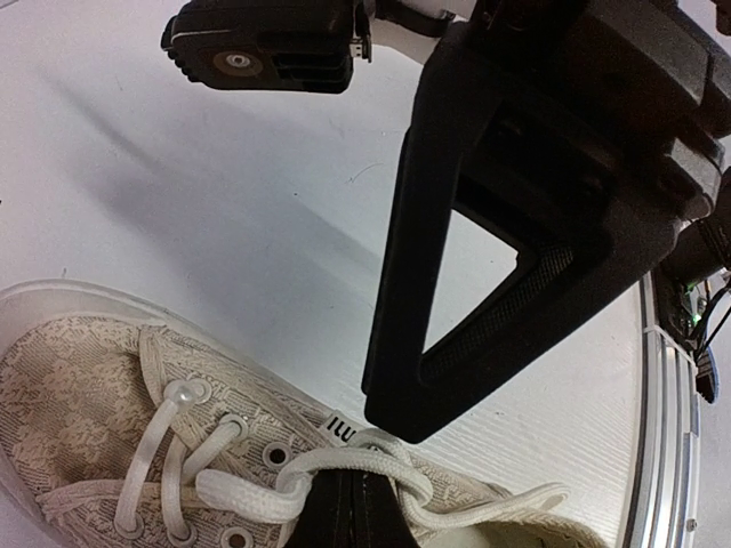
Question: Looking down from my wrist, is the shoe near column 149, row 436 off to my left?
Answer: Yes

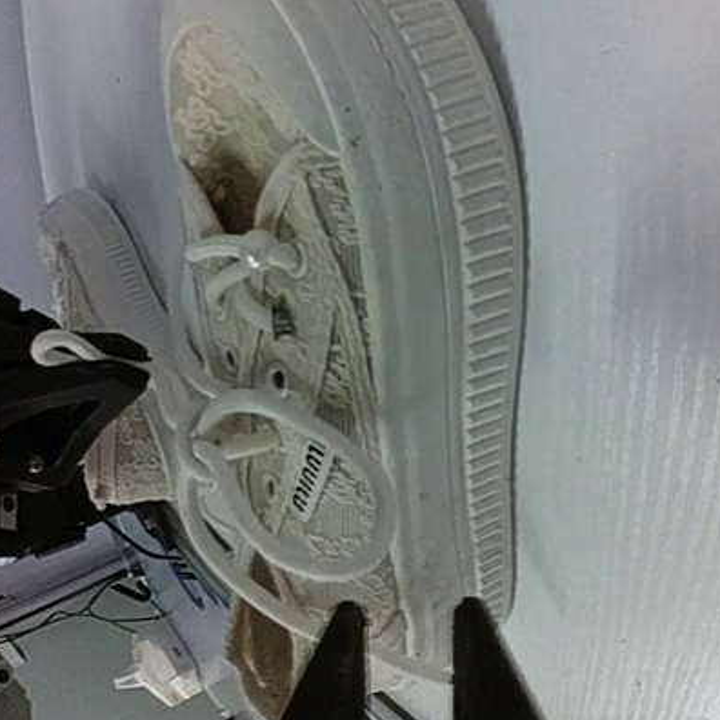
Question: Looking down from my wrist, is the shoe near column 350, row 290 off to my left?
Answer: Yes

